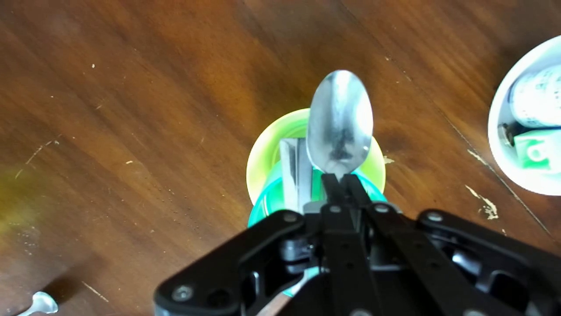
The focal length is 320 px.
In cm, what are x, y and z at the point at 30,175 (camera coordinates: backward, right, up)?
(-34.0, -26.6, -1.6)

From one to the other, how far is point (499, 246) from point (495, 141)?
223mm

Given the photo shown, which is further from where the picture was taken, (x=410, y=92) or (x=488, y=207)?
(x=488, y=207)

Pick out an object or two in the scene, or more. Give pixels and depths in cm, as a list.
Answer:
- metal spoon (339, 122): 16.2 cm

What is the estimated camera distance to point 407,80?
0.305 meters

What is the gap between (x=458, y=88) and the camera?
1.002 feet

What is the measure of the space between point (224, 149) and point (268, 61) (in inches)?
3.80

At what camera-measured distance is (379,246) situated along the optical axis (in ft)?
0.371

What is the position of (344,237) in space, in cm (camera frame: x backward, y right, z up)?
(-10.2, 2.0, -2.4)

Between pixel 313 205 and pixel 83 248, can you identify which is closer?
pixel 313 205

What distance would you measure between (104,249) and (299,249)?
1.039 ft

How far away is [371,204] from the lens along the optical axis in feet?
0.435

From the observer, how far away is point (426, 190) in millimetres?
328

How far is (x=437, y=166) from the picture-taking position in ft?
1.058

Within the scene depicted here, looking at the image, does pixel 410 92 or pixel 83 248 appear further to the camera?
pixel 83 248

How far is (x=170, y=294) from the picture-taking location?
0.272 ft

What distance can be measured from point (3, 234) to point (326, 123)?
39.6 centimetres

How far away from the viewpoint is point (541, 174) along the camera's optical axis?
11.33 inches
